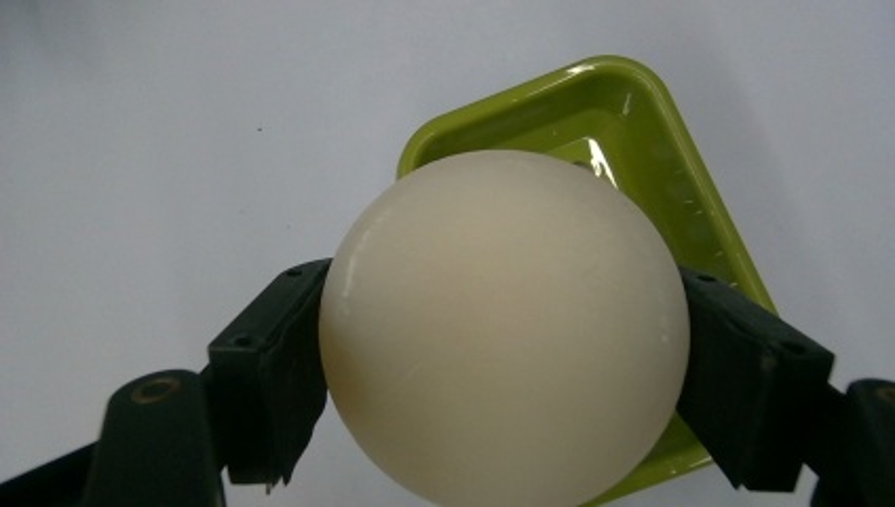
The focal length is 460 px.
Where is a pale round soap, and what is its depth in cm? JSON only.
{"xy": [505, 326], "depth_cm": 7.3}
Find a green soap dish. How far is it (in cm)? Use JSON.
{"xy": [592, 115], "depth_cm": 16.6}
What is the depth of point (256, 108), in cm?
20.1
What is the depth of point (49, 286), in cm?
19.9
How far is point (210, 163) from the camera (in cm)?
19.9
